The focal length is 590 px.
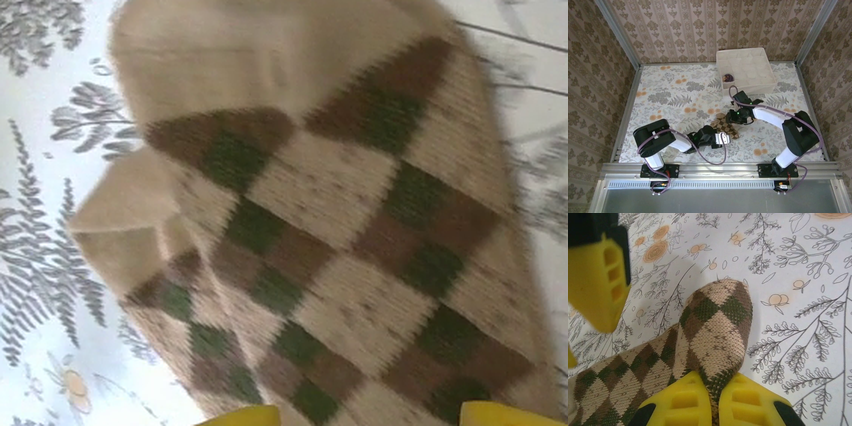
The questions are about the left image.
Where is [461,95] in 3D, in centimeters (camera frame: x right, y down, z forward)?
(3.4, -2.2, 10.9)

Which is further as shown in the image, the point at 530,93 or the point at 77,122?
the point at 77,122

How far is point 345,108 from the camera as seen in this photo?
0.386 ft

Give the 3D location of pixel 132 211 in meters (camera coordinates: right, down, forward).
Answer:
(-0.038, -0.001, 0.158)

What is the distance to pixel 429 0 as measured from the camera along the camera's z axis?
0.369 ft

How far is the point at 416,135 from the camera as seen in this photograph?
0.113 metres

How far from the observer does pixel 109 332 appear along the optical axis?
0.664 feet

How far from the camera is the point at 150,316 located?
0.173m

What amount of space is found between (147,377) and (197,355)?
0.038m

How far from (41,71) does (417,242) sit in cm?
12.6

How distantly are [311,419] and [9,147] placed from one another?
0.433ft

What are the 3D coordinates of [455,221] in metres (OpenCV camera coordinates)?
(0.035, 0.002, 0.116)

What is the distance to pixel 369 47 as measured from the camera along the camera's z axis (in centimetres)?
11.2

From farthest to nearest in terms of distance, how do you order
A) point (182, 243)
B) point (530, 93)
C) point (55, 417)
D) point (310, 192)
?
1. point (55, 417)
2. point (182, 243)
3. point (310, 192)
4. point (530, 93)

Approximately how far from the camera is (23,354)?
0.237 meters

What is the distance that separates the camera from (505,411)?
8.2 centimetres

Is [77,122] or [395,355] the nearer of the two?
[395,355]

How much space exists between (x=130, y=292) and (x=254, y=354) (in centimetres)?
4.3

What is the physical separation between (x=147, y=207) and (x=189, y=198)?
19 mm

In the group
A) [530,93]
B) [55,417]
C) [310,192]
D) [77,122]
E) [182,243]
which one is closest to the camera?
[530,93]

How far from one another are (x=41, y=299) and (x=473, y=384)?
157 millimetres

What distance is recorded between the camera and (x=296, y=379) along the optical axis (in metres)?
0.148
